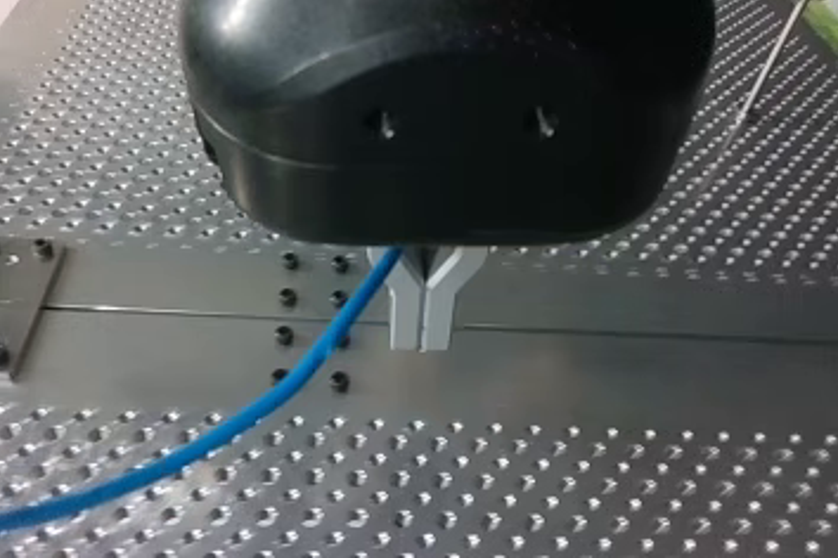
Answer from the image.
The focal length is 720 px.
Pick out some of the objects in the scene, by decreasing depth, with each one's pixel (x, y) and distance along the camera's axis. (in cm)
1. black screw: [43, 249], 40.6 cm
2. black screw: [339, 379], 37.1 cm

